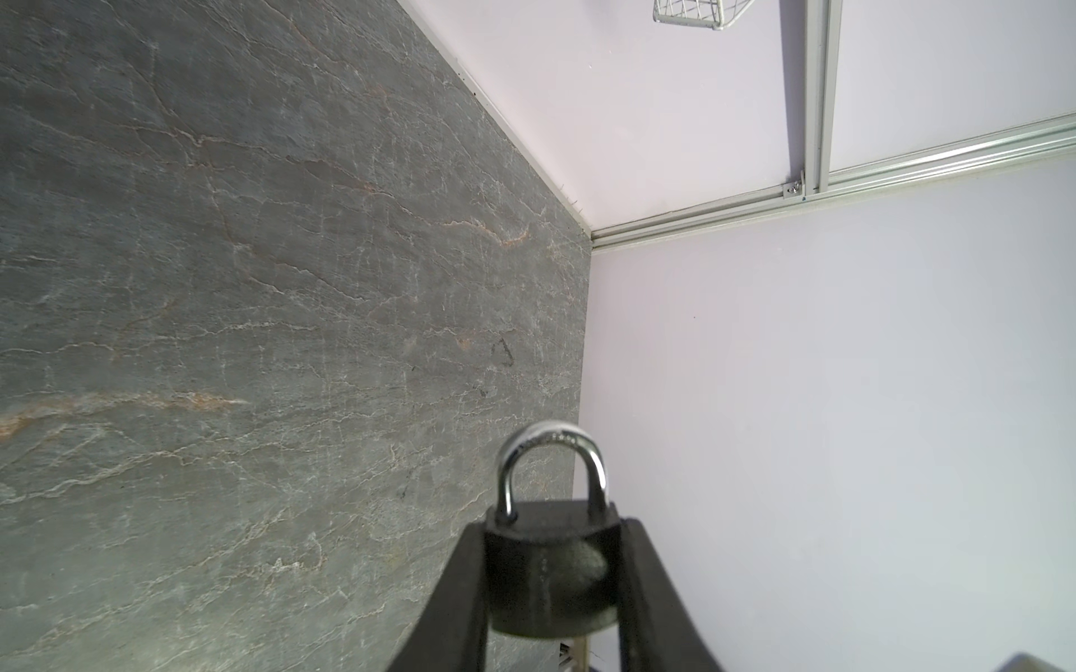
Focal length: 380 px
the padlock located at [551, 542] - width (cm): 3.0
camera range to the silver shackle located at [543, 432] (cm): 8.3
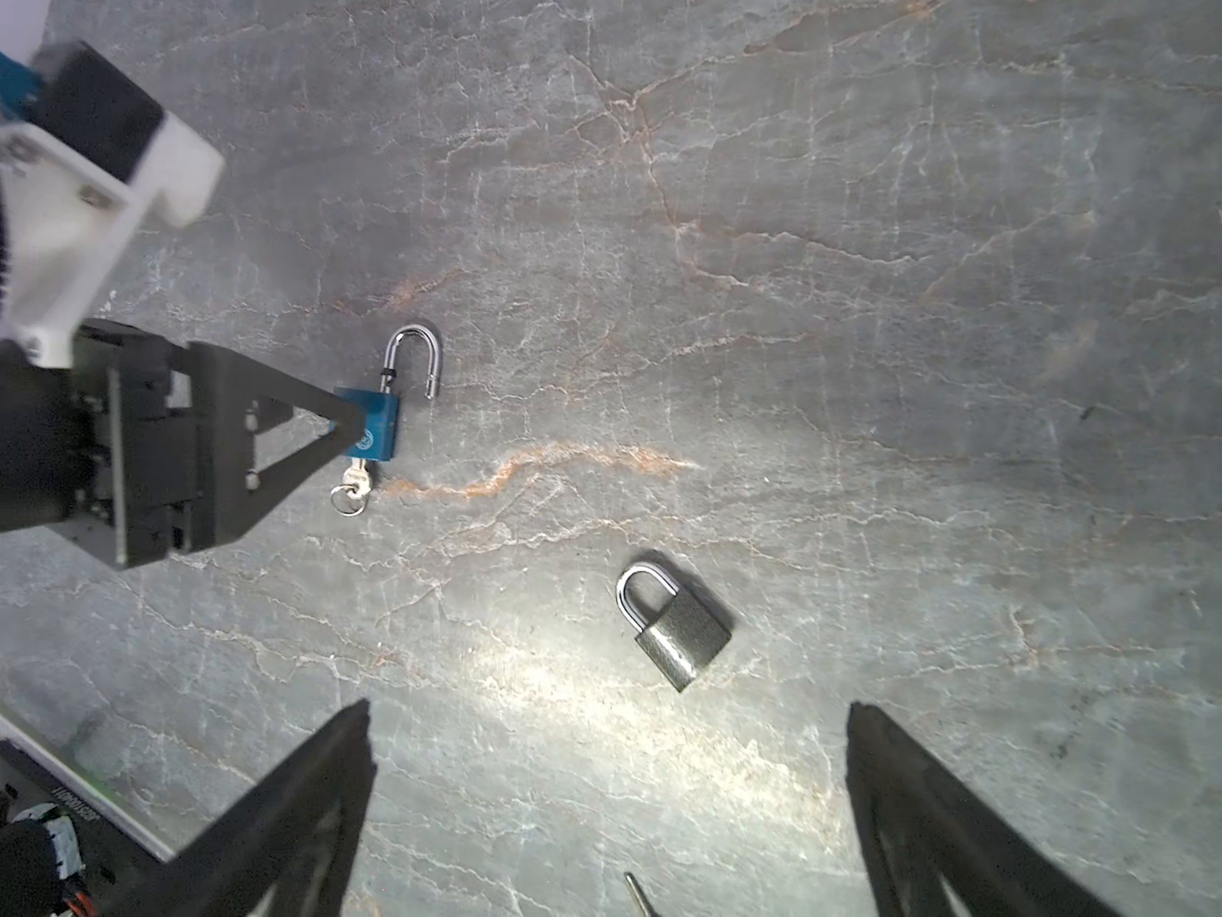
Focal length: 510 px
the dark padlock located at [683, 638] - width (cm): 3.1
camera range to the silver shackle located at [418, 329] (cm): 28.2
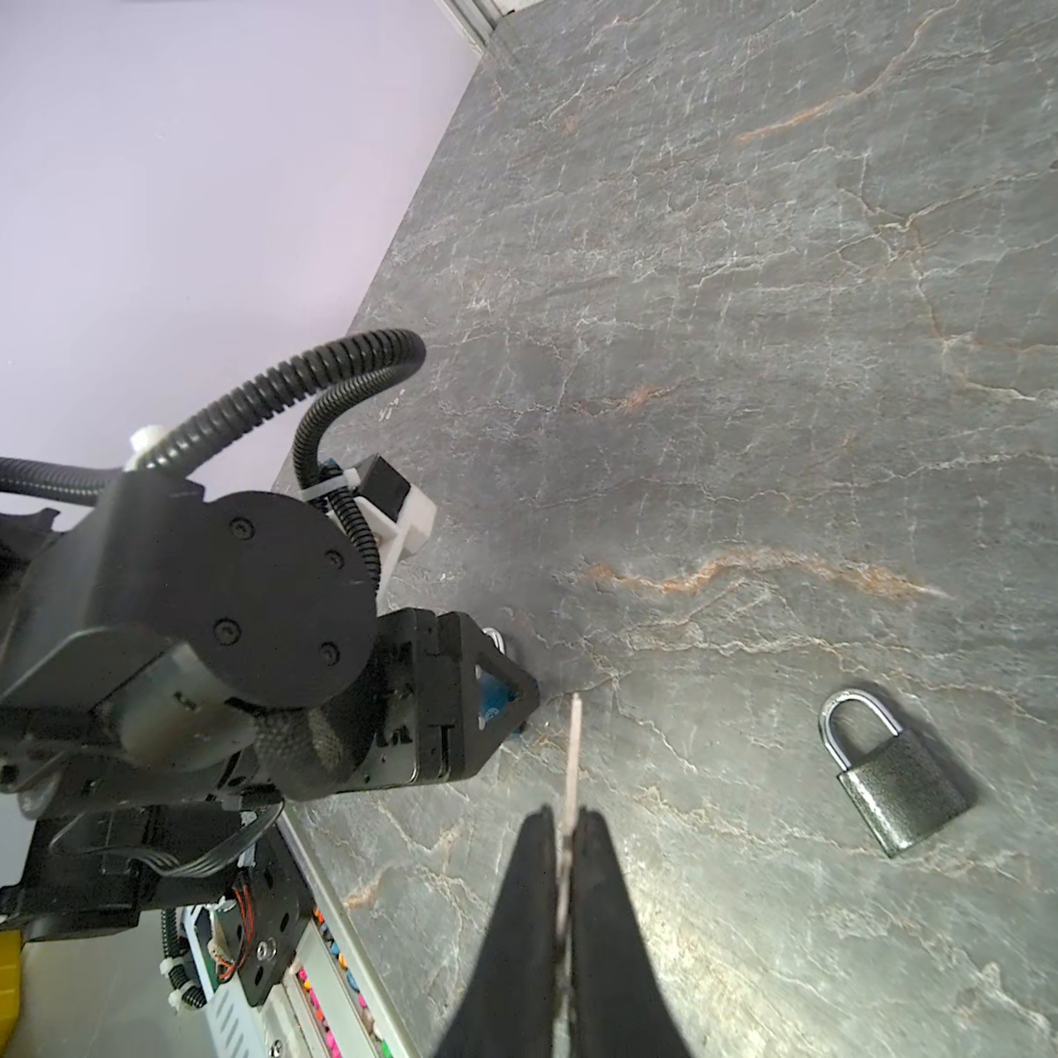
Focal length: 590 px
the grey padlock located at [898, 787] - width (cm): 3.0
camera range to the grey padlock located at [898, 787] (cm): 20.5
